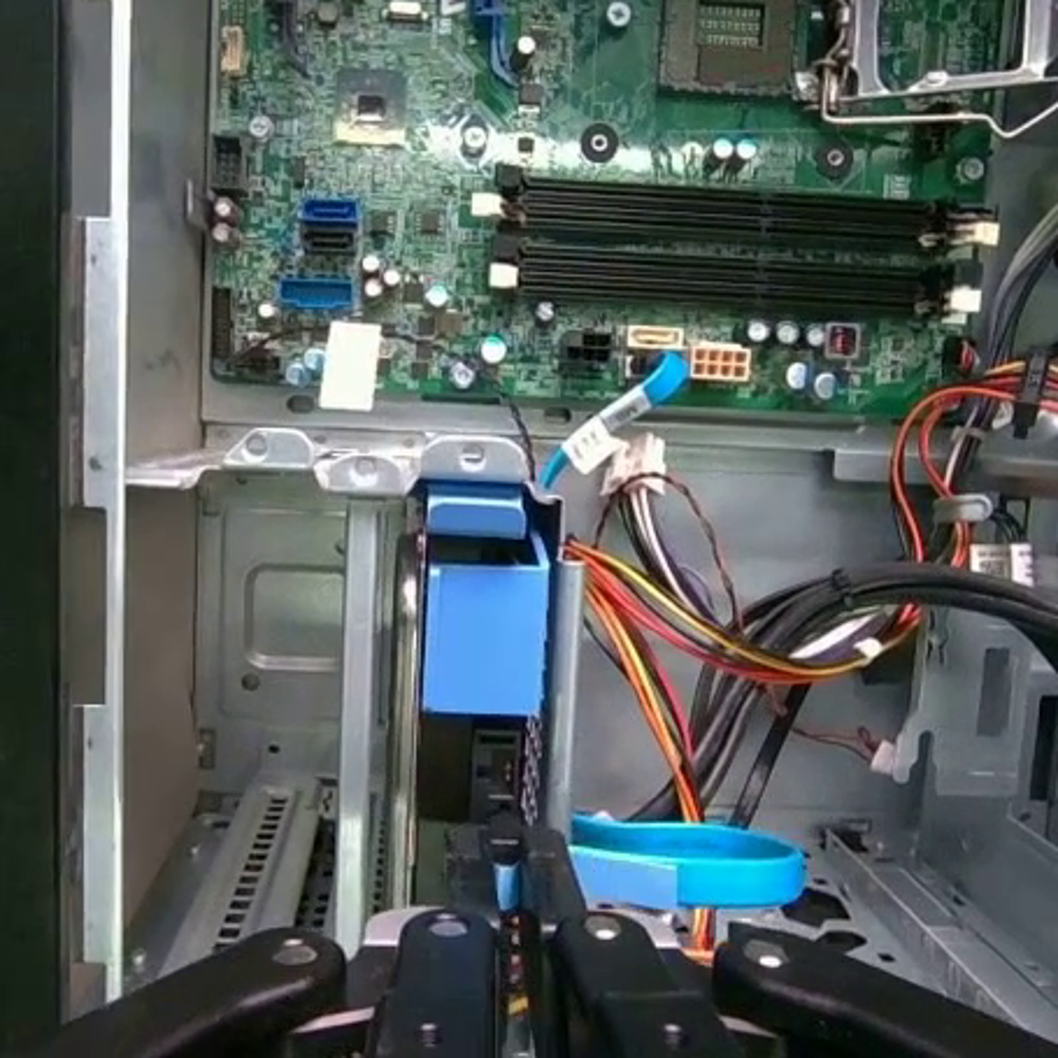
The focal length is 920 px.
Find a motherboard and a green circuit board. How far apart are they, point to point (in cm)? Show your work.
Motherboard: at (549, 161), depth ≈ 28.4 cm
Green circuit board: at (389, 36), depth ≈ 27.9 cm
Offset across the image ≈ 6.2 cm
Depth offset = 28.4 - 27.9 = 0.5 cm
Distance = √(offset across the image² + depth offset²) = √(6.2² + 0.5²) = 6.2 cm
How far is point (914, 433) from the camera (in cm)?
29.6
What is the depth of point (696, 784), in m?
0.25
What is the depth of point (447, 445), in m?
0.15
